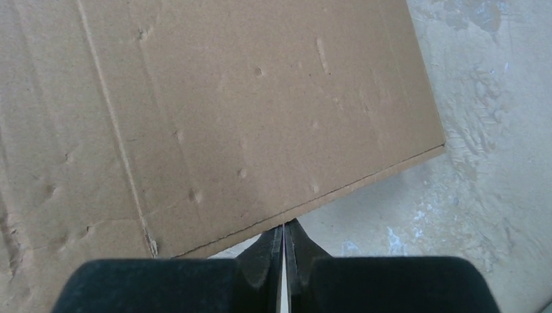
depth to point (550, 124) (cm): 24
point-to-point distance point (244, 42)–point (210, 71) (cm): 2
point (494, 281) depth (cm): 24
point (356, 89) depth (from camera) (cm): 15
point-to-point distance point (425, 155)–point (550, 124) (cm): 17
